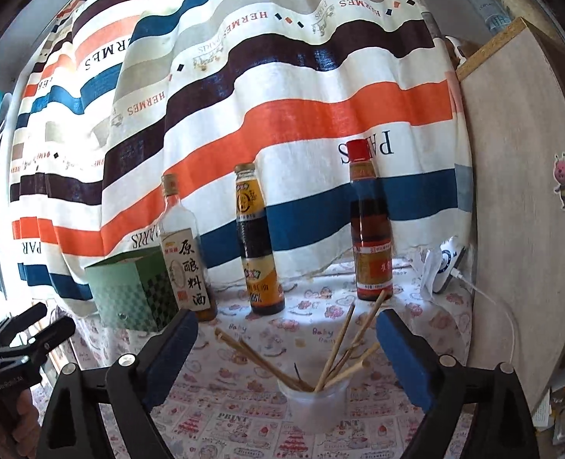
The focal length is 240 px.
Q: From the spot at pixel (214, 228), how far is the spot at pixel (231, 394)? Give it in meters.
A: 0.31 meters
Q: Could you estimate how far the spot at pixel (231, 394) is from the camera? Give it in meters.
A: 0.35 meters
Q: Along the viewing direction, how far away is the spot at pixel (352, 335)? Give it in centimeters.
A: 32 centimeters
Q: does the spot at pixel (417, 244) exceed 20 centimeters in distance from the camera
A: yes
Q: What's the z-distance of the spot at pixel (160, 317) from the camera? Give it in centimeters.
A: 36 centimeters
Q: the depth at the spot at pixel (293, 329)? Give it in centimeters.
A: 33 centimeters
